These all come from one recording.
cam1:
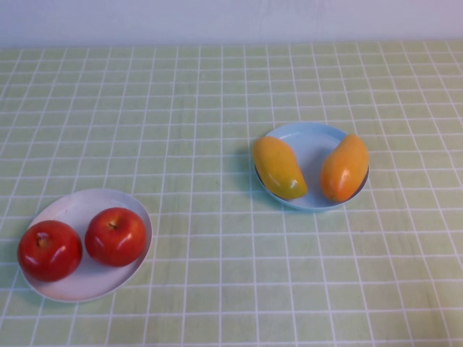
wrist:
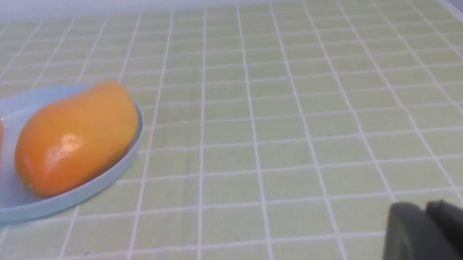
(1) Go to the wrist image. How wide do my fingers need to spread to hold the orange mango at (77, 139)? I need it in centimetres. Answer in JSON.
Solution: {"answer_cm": 7.1}
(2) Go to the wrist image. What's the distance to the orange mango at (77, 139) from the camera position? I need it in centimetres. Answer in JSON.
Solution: {"answer_cm": 38.2}
